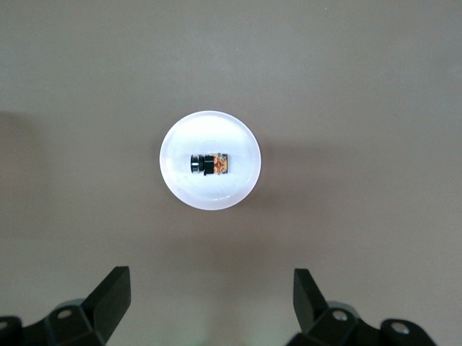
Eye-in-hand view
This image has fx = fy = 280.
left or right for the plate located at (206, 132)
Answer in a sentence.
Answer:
Horizontally, the plate located at (206, 132) is offset from the gripper to the left.
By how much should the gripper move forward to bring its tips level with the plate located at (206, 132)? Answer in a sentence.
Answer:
Looking down the gripper's axis, the fingertips are behind the plate located at (206, 132) by 35.9 centimeters.
